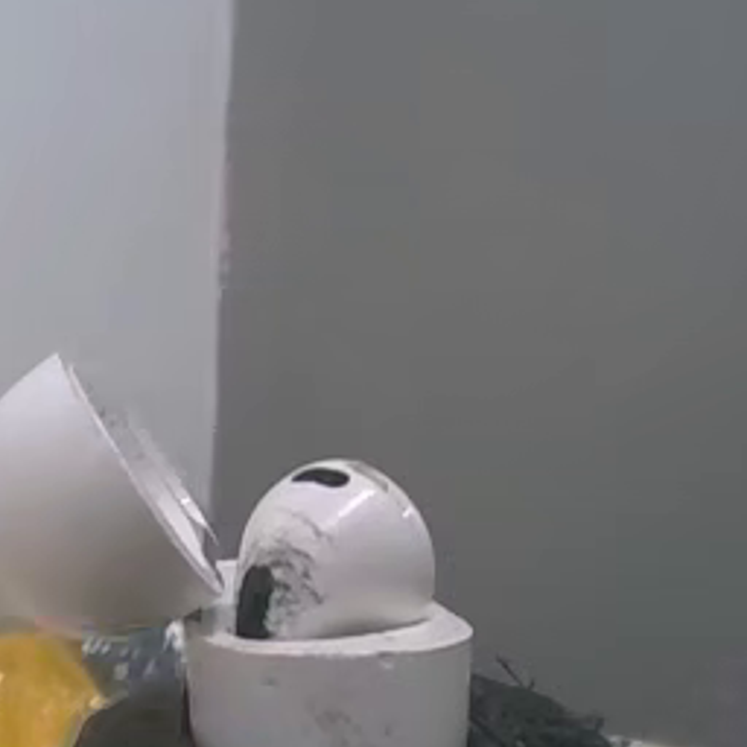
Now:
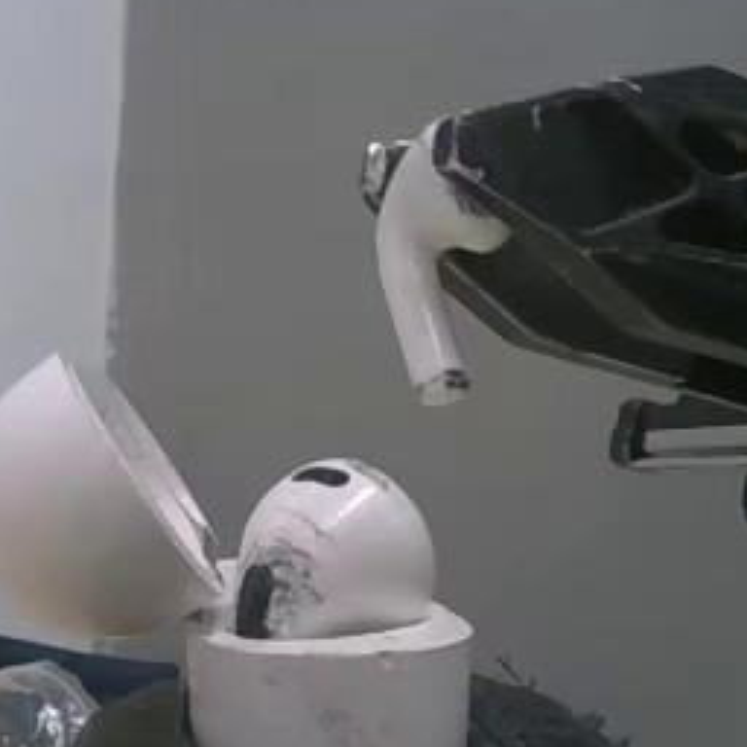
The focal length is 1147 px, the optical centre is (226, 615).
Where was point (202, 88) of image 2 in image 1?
[312, 18]
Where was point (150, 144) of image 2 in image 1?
[260, 77]
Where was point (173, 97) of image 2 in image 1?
[283, 28]
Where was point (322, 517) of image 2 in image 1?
moved
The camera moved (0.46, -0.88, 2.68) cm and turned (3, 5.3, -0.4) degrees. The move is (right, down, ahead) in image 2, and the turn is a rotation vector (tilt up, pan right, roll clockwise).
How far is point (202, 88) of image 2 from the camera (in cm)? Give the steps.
Same point in image 1: (312, 18)
Lens distortion: small
Corrected for the turn = (312, 18) rotated by (-3, -5.3, 0.4) degrees = (209, 94)
Shift in x = 209 - 202 = 7 px, too small to triangulate
Depth by eye ≈ 87.7 cm
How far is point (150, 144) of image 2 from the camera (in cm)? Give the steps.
Same point in image 1: (260, 77)
Lens distortion: small
Corrected for the turn = (260, 77) rotated by (-3, -5.3, 0.4) degrees = (158, 148)
Shift in x = 158 - 150 = 8 px, too small to triangulate
Depth by eye ≈ 89.9 cm
